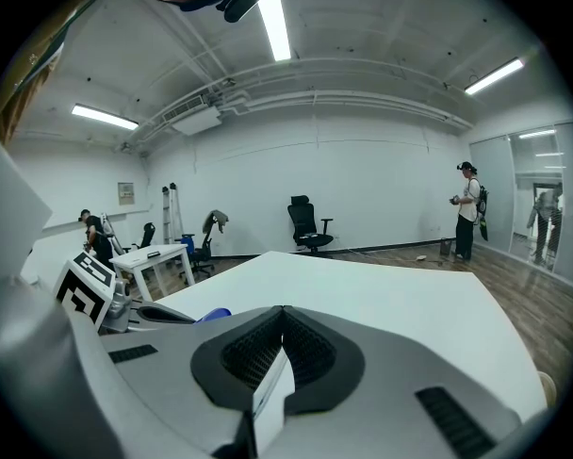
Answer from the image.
**Question:** what is distance of the point at (160,278) to the camera
**Answer:** 1.33 meters

**Question:** What distance is the point at (371,219) from the camera at?
**Answer:** 2.41 meters

**Question:** Using depth, how far is the point at (337,179) from the point at (160,278)?
**Answer:** 3.02 meters

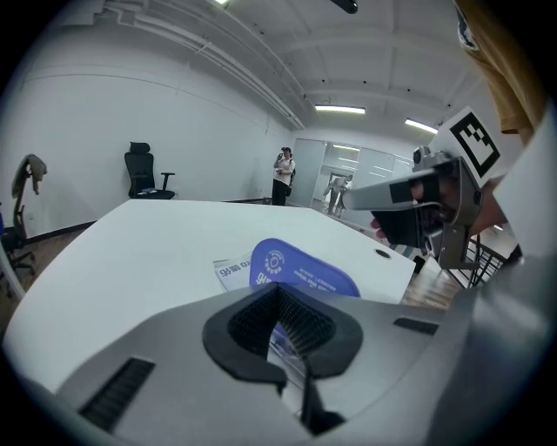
**Question:** what is distance of the point at (394,240) to the camera
**Answer:** 0.13 meters

**Question:** What distance is the point at (231,153) from the camera at?
**Answer:** 2.63 meters

**Question:** Using depth, how far is the point at (326,256) from the point at (231,153)?
**Answer:** 3.02 meters

